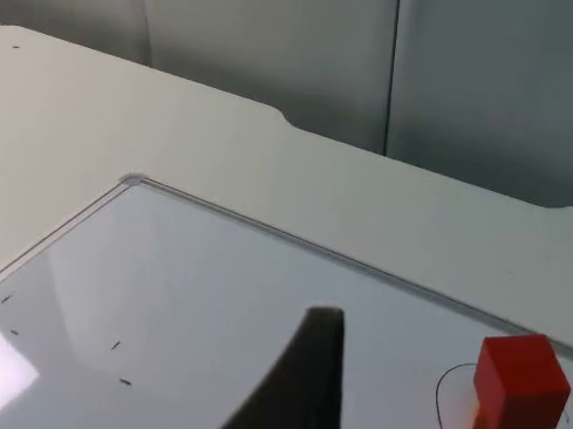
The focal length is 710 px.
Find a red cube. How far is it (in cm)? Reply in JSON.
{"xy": [522, 387], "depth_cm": 48.7}
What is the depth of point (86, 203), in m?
0.772
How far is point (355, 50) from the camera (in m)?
0.918
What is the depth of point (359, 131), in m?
0.985
